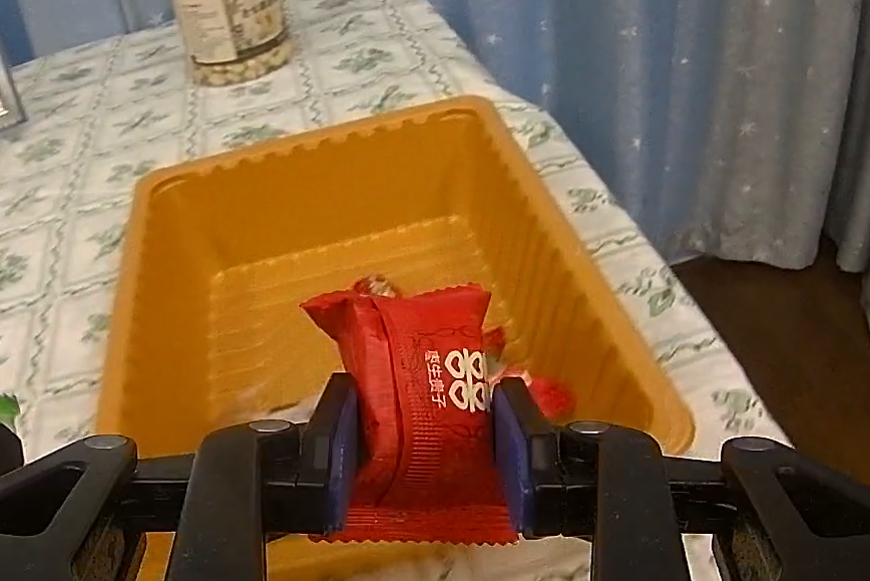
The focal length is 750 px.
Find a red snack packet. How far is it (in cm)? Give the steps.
Pixel: (414, 355)
Edge pixels: (396, 298), (422, 540)
Span in pixels = sqrt((422 - 396)^2 + (540 - 298)^2) = 243 px
True span ≈ 4.8 cm
Distance = focal length * true span / span in pixels = 750 * 4.8 / 243 = 14.8 cm
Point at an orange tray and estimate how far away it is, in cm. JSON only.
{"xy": [430, 197], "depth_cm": 45.4}
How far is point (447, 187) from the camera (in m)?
0.453
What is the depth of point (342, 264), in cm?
44.0
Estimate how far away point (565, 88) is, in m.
1.130
